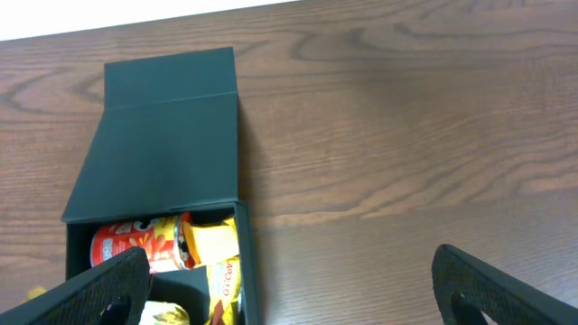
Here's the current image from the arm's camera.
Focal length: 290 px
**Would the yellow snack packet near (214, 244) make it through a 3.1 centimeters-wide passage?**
nope

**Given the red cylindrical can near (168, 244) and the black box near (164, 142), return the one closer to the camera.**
red cylindrical can

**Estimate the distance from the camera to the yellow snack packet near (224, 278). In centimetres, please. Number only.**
36.4

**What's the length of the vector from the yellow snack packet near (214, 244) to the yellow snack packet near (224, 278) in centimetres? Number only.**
4.5

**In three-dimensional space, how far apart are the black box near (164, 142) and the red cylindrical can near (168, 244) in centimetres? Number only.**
13.5

